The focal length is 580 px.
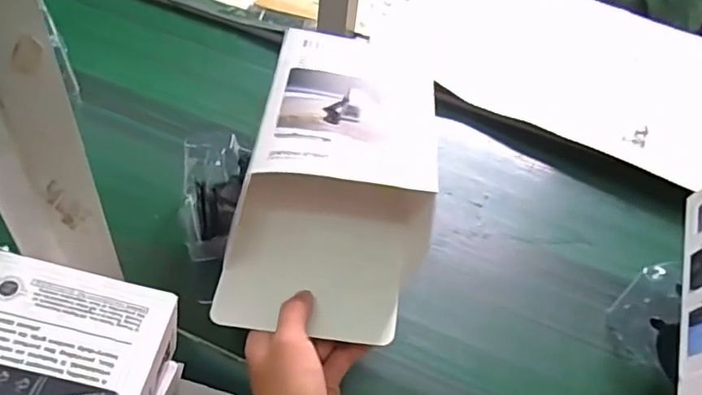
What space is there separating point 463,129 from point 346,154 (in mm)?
266

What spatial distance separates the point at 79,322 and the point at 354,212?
0.649ft

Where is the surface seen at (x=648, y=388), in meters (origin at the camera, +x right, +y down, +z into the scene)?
(0.238, 0.152, 0.460)

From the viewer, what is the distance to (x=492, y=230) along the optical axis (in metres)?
0.572

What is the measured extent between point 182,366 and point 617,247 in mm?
410

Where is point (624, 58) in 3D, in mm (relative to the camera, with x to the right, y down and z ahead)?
(374, -191, 787)

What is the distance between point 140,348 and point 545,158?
1.640 feet

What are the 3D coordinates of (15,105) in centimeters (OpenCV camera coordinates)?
(-15.5, -4.3, 26.6)

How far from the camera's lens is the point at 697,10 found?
134.6 cm

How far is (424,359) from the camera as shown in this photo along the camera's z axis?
0.472 meters

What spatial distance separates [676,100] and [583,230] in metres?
0.264

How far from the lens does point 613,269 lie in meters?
0.537

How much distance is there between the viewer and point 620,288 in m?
0.523

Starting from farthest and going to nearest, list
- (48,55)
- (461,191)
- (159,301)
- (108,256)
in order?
(461,191) > (108,256) > (159,301) > (48,55)

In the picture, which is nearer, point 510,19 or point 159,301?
point 159,301

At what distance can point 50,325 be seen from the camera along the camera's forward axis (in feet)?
0.915

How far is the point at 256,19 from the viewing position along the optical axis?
0.753 m

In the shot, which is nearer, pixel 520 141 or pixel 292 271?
pixel 292 271

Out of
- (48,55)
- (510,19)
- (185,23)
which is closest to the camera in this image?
(48,55)

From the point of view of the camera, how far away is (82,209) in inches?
13.42

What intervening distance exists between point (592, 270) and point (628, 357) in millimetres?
89

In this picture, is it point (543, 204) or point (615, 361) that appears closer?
point (615, 361)

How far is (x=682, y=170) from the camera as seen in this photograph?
61.8 cm
